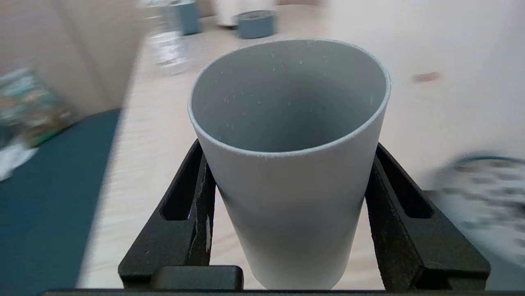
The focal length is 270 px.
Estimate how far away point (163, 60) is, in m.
0.597
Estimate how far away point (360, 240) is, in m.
0.246
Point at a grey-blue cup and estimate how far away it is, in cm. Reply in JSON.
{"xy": [287, 104], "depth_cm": 12.7}
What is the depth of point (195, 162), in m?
0.104
